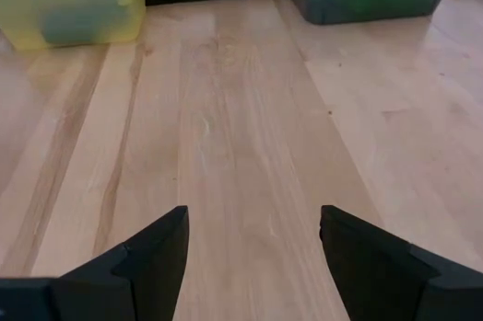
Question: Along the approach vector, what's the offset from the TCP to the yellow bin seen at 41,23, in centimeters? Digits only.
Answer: 30.4

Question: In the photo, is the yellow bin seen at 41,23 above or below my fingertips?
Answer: above

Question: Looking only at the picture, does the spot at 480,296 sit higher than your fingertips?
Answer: no

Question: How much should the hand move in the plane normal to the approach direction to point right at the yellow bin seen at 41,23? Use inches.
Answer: 9.2 left / 3.7 up

